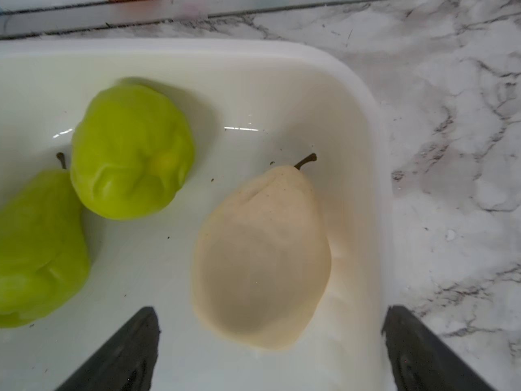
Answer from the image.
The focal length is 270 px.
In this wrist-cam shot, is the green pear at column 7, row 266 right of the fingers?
nope
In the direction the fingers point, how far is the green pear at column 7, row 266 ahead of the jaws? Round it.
roughly 0.04 m
